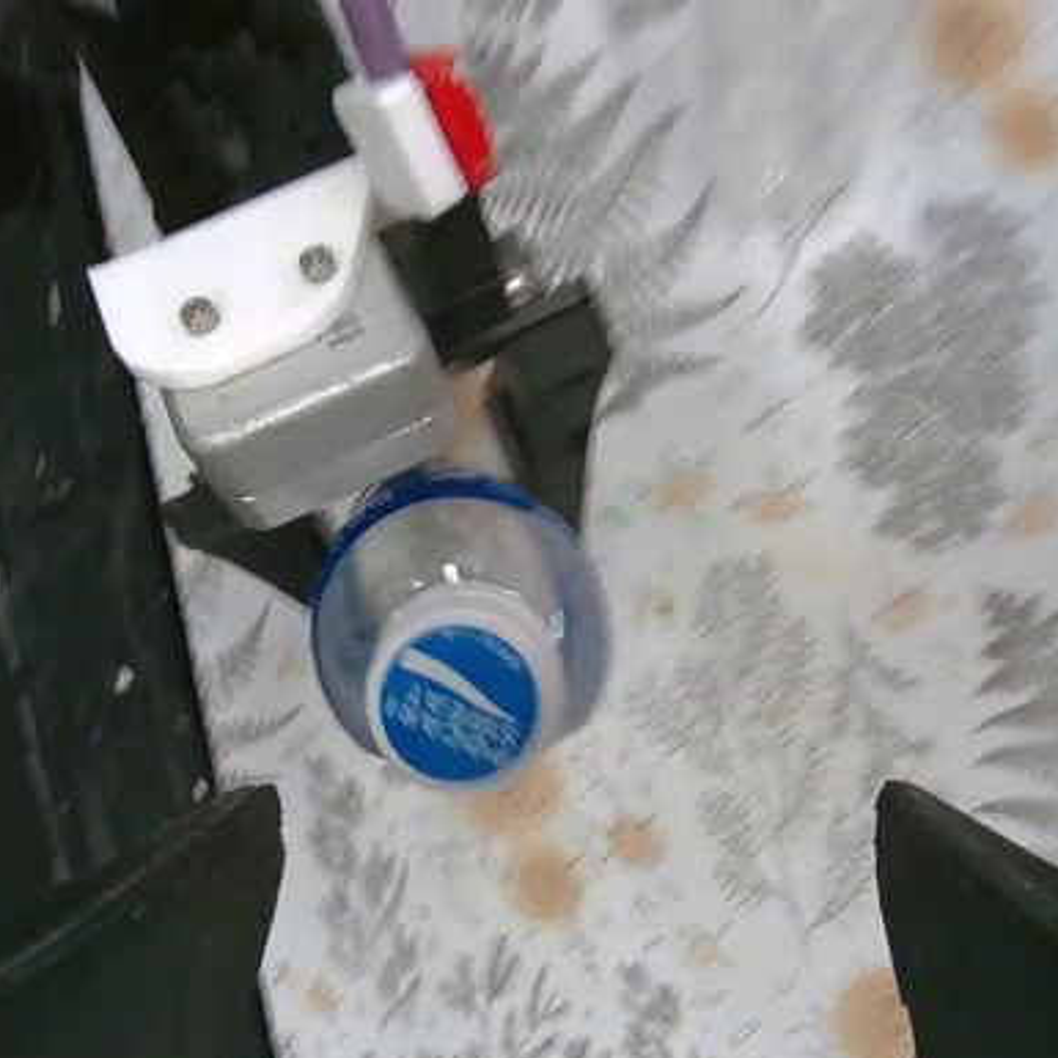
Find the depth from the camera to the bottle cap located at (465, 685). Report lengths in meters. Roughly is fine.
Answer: 0.16 m.
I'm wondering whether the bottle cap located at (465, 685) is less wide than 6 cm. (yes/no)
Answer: Yes.
